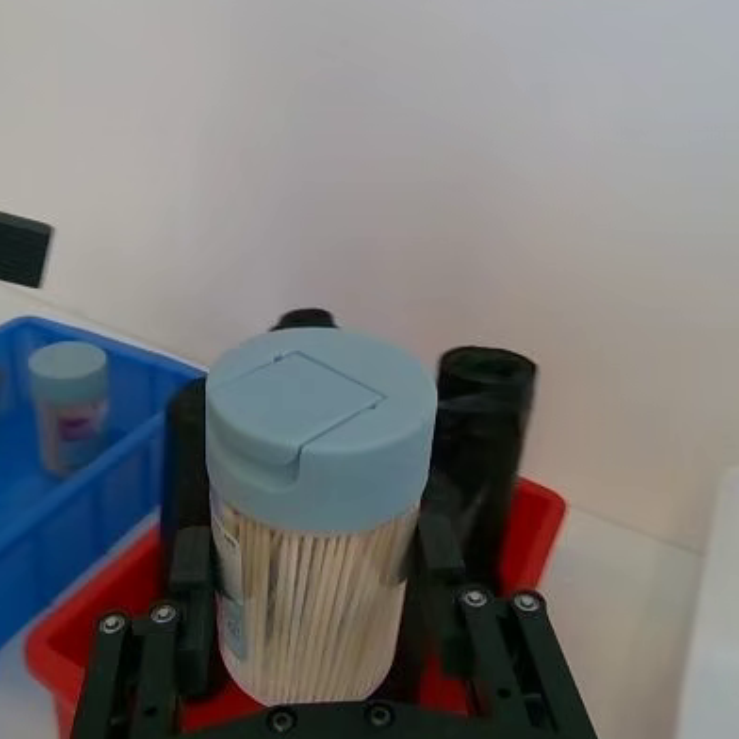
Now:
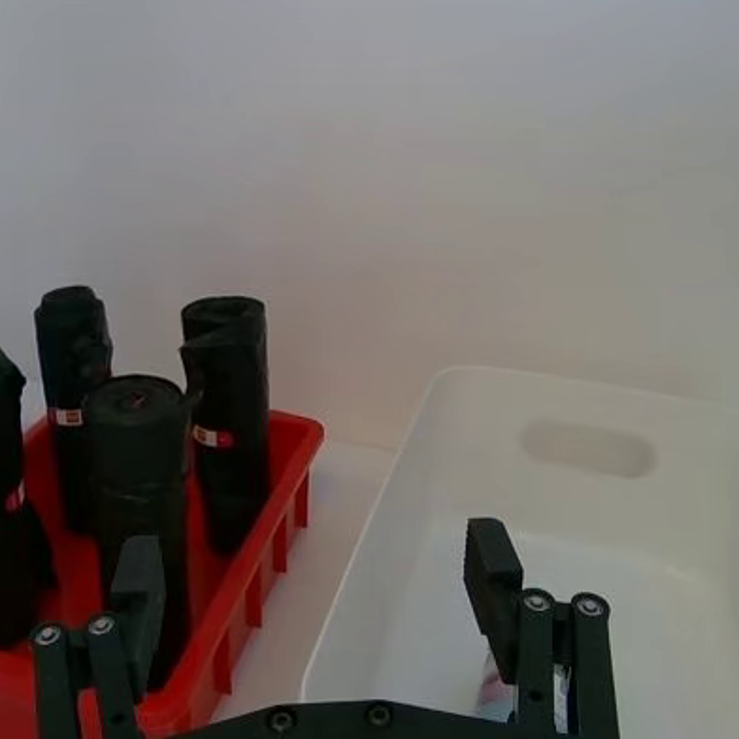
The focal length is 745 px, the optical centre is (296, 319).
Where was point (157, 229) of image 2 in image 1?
[387, 238]
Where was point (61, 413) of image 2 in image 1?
hidden
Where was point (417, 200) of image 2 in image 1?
[717, 249]
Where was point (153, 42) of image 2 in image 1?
[418, 32]
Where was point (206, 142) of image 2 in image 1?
[461, 150]
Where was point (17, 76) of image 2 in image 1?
[258, 57]
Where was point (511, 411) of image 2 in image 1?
out of view
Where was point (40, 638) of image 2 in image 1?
on the gripper
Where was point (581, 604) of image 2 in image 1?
on the gripper
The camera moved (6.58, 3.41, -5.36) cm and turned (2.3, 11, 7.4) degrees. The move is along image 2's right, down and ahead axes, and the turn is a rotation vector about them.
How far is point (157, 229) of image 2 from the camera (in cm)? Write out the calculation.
In image 1: (387, 238)
Lens distortion: small
Corrected for the turn = (387, 238) rotated by (-2.3, -11, -7.4) degrees = (235, 267)
Shift in x = 235 - 157 = 78 px
Pixels from centre = 235 - 296 = -61 px
Depth = (focal length * move right - pixels from centre * move ahead) / shift = (745 * 6.58 - (-61) * (-5.36)) / 78 = (4902.1 - 326.96) / 78 = 4575.14 / 78 = 58.7 cm
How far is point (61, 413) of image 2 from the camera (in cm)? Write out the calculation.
In image 1: hidden, so can't triangulate
Estimated depth: about 44.3 cm
